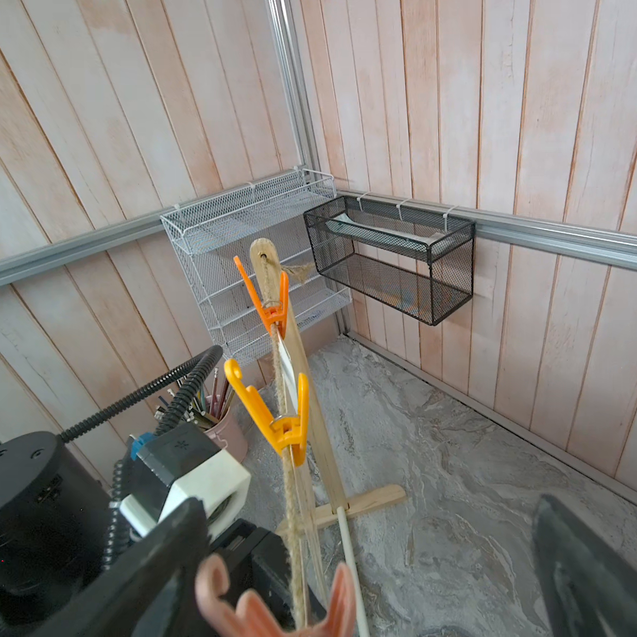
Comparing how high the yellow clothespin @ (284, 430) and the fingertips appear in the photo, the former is higher.
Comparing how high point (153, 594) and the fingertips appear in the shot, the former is lower.
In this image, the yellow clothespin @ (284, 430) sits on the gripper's left.
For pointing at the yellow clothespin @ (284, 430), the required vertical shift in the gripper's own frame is down.
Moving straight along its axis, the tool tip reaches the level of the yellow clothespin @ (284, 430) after 8.3 centimeters.
